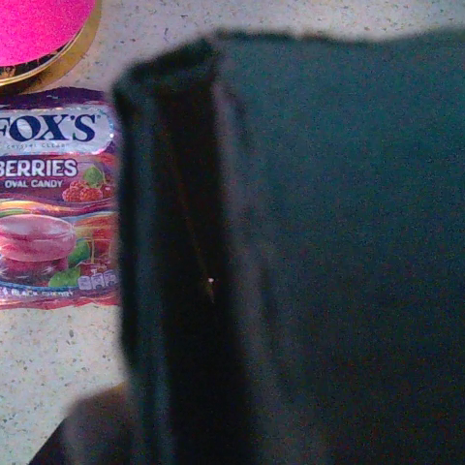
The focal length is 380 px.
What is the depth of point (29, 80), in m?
0.268
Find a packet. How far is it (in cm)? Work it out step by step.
Position in the image: (36, 154)
Edges: (31, 94), (42, 308)
Apparent size = √((42 − 31)² + (308 − 94)²) = 214 px
Actual size ≈ 15.2 cm
Distance = focal length × actual size ÷ apparent size = 380 × 15.2 ÷ 214 = 27.0 cm
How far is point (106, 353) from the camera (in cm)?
28.1
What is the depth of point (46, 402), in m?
0.276
